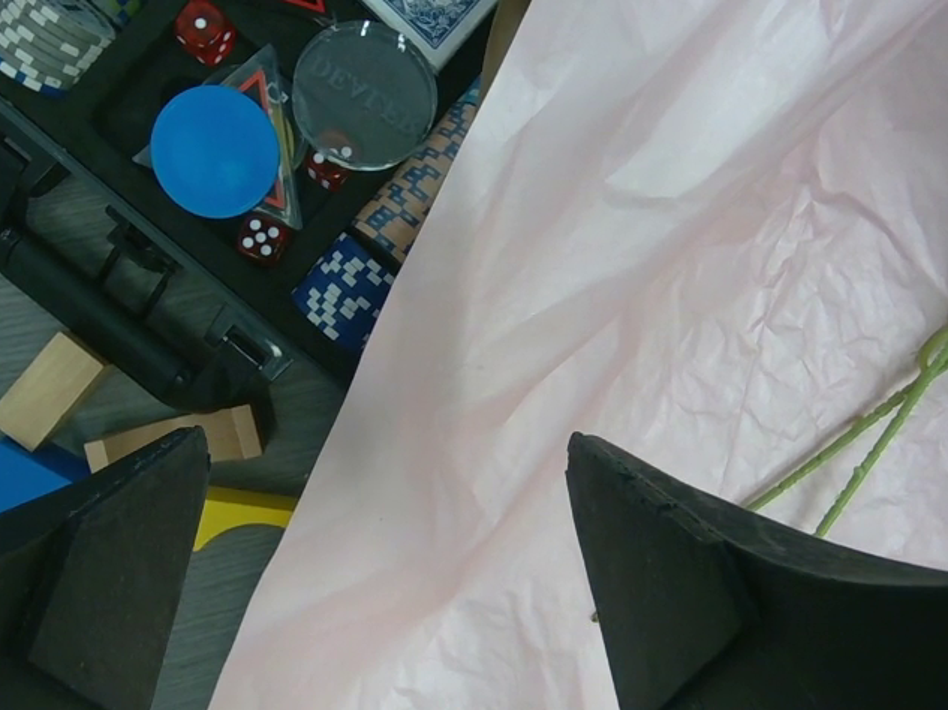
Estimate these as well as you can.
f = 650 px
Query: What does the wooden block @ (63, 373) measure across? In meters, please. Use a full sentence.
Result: The physical width of the wooden block @ (63, 373) comes out to 0.026 m.
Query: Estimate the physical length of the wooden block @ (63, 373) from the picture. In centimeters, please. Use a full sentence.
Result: The object referred to as the wooden block @ (63, 373) is roughly 5.0 cm long.
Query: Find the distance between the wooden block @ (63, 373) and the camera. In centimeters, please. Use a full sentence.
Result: The wooden block @ (63, 373) appears at a camera distance of 28.2 cm.
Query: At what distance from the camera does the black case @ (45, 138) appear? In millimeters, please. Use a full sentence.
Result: The black case @ (45, 138) appears at a camera distance of 248 mm.
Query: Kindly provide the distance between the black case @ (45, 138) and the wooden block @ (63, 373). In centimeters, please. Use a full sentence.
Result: The actual distance between the black case @ (45, 138) and the wooden block @ (63, 373) is close to 9.8 cm.
